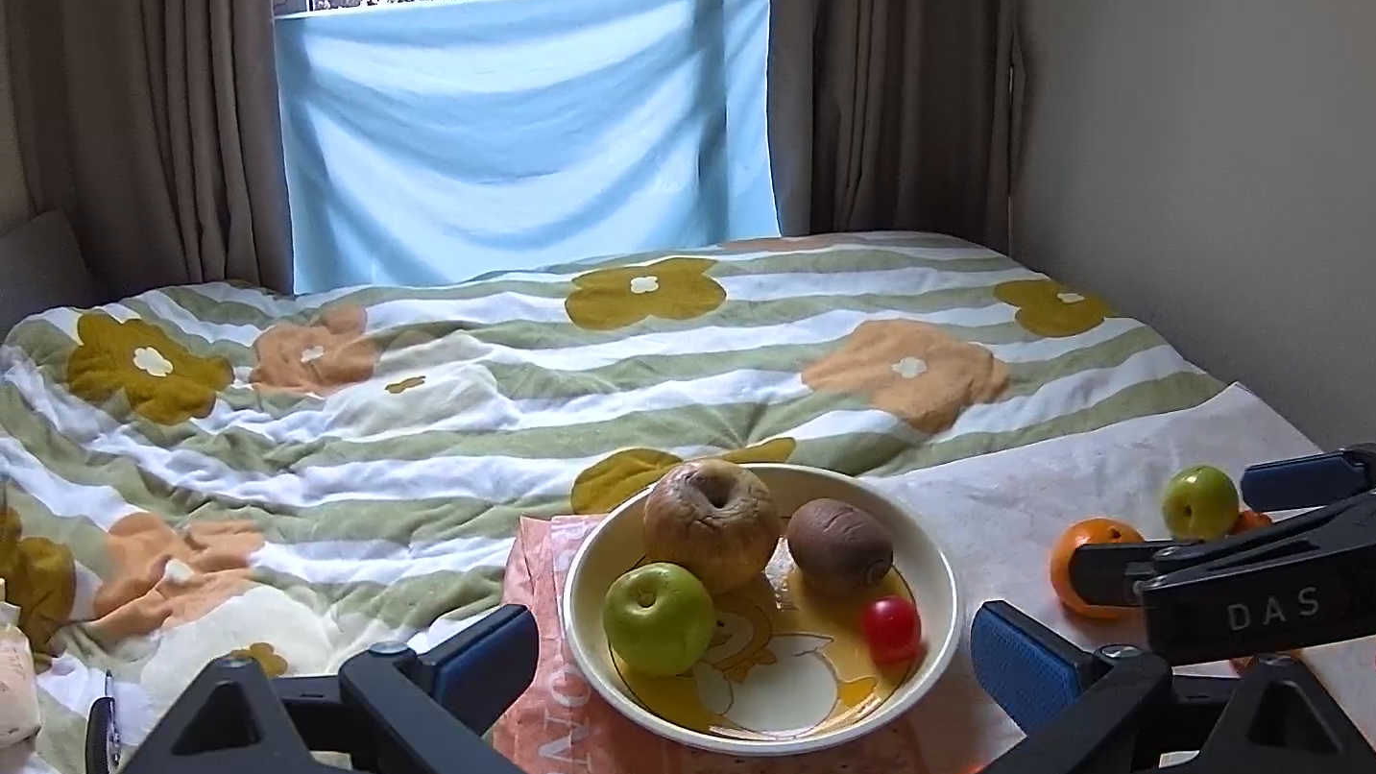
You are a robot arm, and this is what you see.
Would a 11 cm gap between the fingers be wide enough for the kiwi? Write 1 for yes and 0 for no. 1
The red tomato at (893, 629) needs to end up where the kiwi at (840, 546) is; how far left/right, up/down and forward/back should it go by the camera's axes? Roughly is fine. Left 2 cm / up 4 cm / forward 3 cm
